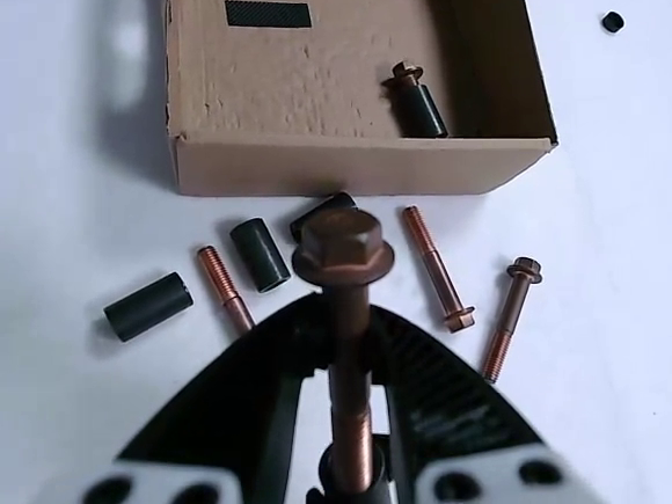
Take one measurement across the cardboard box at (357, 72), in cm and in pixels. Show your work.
True span ≈ 19.3 cm
Opposite edges: (167, 72), (541, 72)
Apparent span = 541 − 167 = 374 px
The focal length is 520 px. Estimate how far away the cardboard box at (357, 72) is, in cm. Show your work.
Distance = focal length × true span ÷ apparent span = 520 × 19.3 ÷ 374 = 26.8 cm
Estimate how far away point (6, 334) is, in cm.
22.3
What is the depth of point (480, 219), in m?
0.32
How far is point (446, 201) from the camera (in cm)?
31.4
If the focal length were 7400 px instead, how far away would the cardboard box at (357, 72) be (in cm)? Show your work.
Distance = focal length × true span ÷ apparent span = 7400 × 19.3 ÷ 374 = 381.9 cm
